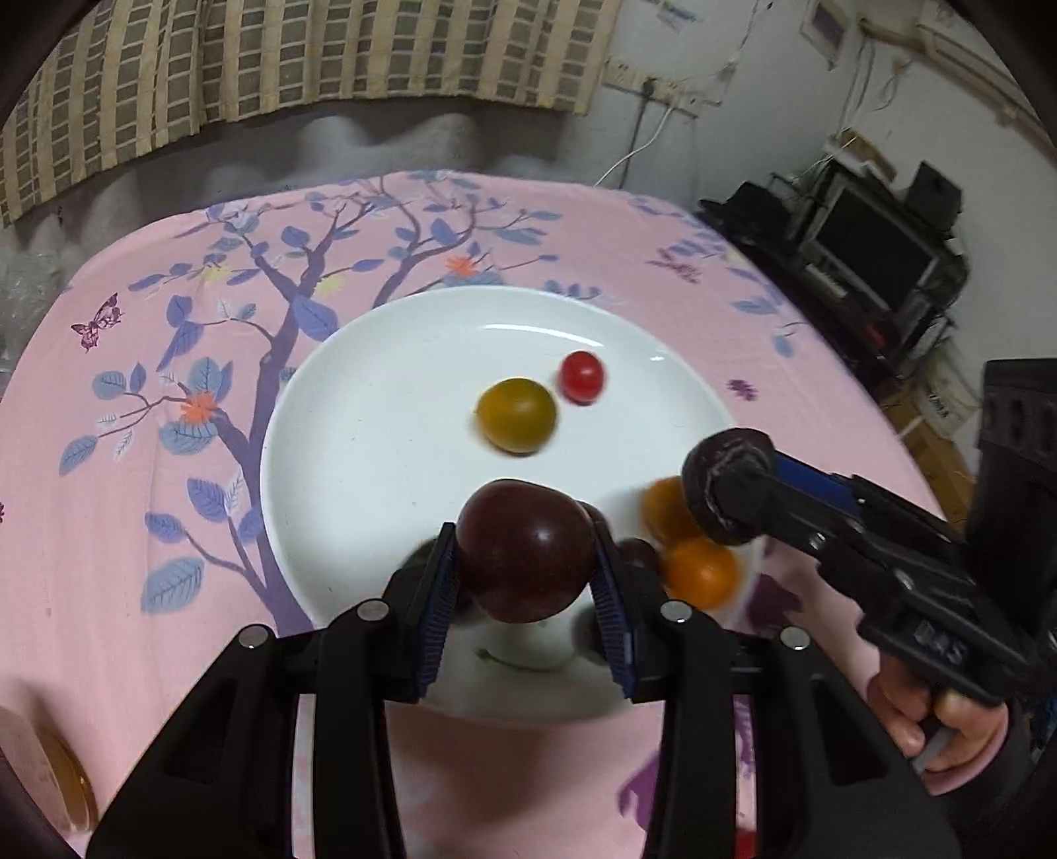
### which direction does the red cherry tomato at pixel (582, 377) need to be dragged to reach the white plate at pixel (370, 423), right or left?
left

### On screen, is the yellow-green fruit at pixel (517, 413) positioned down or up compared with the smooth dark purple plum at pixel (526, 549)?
up

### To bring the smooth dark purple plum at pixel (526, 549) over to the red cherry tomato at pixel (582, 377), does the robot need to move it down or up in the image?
up

